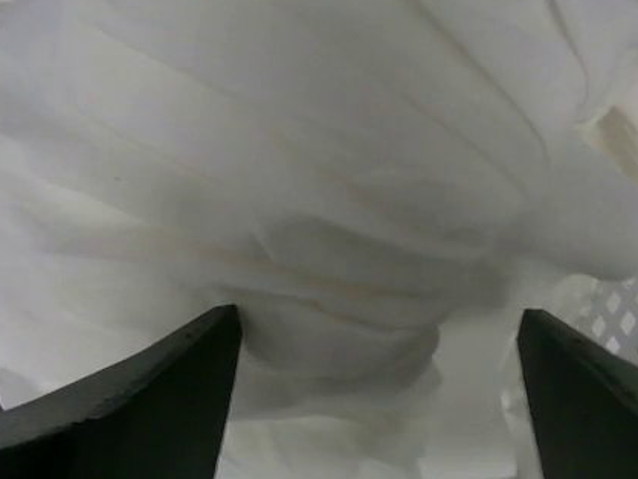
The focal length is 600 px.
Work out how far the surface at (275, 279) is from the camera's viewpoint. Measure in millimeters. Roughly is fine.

About 146 mm.

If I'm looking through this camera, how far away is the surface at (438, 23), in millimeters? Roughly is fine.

About 118 mm.

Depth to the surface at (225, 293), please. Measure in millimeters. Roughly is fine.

About 151 mm.

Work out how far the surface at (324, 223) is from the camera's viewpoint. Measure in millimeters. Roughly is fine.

About 135 mm.

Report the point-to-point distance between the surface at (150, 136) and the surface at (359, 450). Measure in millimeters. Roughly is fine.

About 99 mm.

